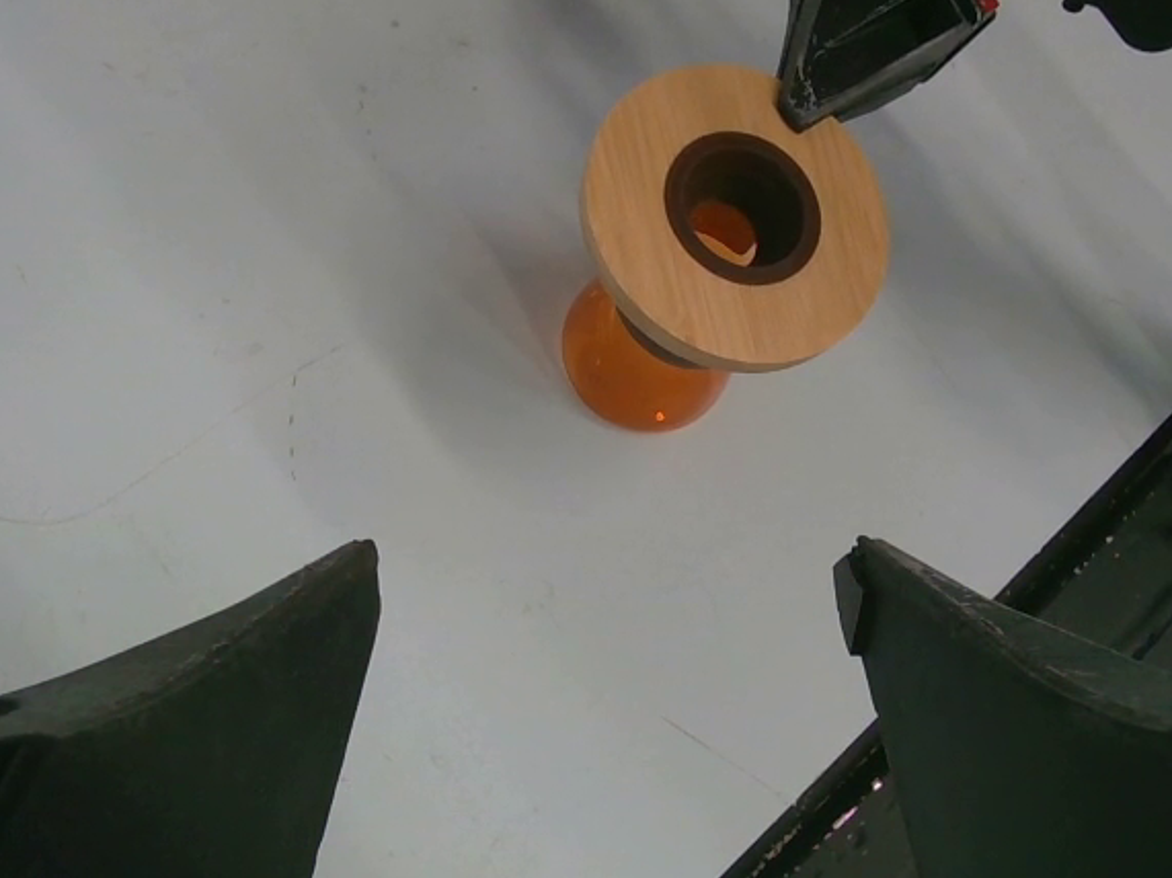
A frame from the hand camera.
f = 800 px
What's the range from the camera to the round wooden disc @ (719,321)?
Estimated at 11.1 inches.
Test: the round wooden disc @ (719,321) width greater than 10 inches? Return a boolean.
False
